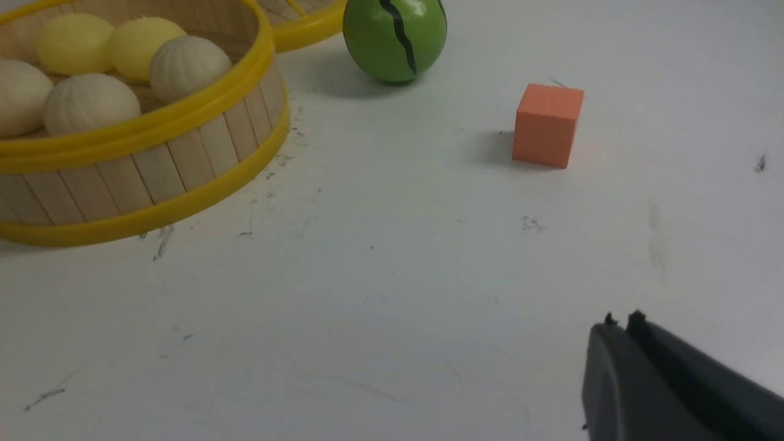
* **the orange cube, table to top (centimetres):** 3.6
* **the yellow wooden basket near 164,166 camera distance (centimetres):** 30.1
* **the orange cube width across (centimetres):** 3.4
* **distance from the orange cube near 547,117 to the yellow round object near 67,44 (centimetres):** 32.3
